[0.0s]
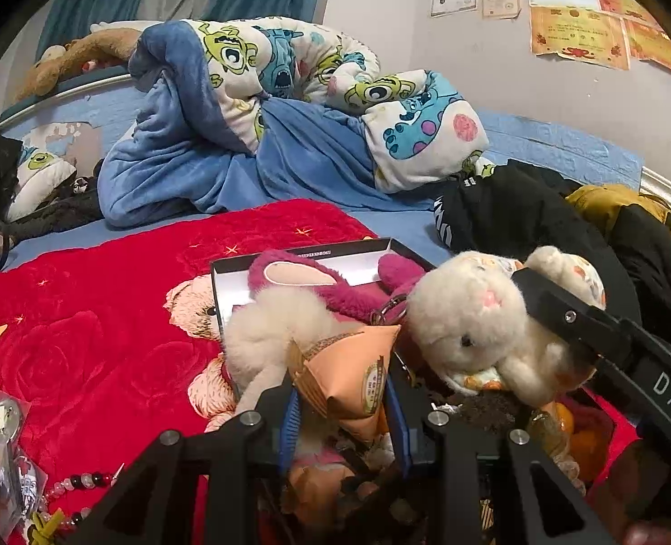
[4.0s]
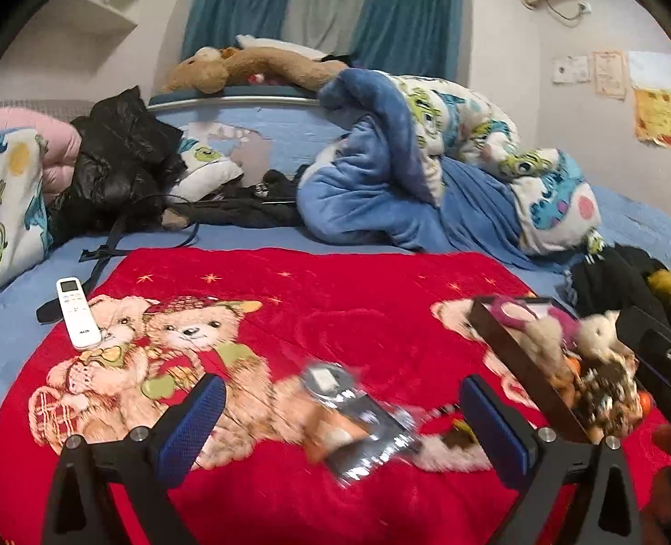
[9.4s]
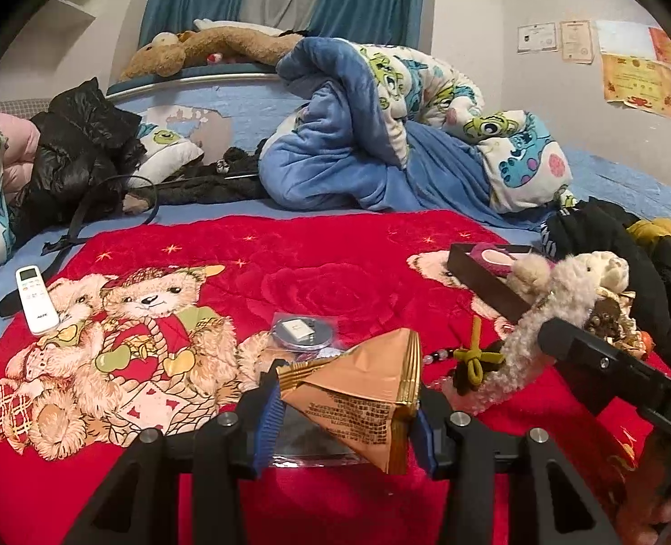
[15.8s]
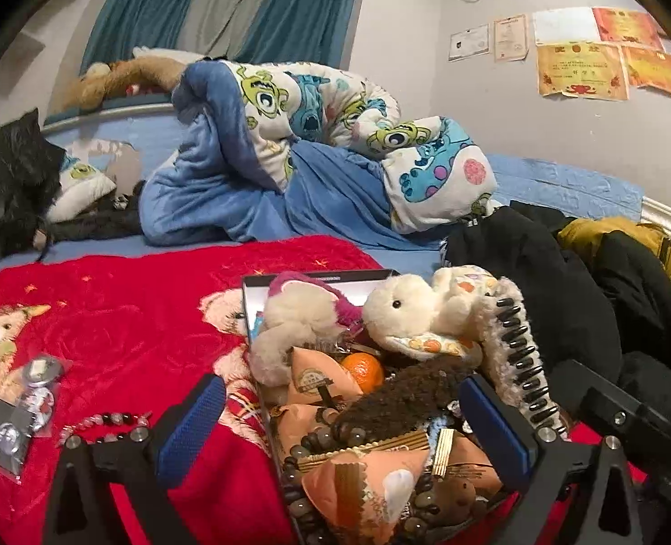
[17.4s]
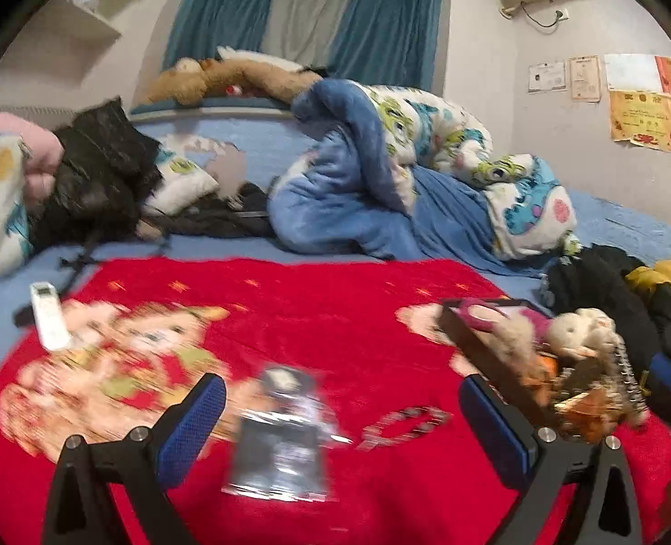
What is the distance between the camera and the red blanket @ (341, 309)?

43.2 centimeters

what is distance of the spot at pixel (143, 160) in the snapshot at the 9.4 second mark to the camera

73.0 centimeters

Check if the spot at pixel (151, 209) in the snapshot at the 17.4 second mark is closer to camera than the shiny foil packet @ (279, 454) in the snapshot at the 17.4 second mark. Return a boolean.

false

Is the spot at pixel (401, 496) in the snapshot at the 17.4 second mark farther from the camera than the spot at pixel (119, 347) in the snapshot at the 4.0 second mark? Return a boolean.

false

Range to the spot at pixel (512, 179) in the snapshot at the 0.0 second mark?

33.4 centimeters

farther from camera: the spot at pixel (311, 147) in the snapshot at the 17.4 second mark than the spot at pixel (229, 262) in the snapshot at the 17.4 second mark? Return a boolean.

true

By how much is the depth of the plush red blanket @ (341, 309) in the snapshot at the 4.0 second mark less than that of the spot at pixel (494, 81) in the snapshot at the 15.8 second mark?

39.9 centimeters

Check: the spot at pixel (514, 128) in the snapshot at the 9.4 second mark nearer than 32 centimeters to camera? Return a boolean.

false

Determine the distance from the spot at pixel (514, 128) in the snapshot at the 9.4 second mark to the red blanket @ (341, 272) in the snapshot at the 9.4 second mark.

90.6 centimeters

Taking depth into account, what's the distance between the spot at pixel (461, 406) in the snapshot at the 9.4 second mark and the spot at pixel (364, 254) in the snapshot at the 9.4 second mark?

31.5 centimeters

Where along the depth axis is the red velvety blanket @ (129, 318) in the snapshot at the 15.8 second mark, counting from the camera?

26.8 centimeters

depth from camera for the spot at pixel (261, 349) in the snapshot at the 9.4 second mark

21.7 centimeters

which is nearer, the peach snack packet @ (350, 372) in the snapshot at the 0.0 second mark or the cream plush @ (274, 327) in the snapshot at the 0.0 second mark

the peach snack packet

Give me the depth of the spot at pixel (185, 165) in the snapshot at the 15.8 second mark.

59.6 centimeters

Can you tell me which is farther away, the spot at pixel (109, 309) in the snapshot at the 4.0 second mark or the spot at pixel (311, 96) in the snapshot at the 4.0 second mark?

the spot at pixel (311, 96) in the snapshot at the 4.0 second mark

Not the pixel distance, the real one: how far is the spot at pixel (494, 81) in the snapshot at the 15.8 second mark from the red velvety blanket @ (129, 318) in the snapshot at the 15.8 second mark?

136.5 centimeters

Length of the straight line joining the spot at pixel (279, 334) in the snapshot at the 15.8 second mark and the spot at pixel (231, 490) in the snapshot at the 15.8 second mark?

10.5 centimeters

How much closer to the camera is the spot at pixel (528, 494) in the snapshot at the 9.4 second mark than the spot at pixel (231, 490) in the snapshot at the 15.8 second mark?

7.3 centimeters

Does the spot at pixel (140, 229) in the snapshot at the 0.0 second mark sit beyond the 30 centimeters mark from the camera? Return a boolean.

true

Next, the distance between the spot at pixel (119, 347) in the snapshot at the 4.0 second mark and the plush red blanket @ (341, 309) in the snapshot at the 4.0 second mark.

31.6 centimeters

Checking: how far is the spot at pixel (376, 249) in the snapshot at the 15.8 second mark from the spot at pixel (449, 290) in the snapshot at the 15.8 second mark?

54.3 centimeters

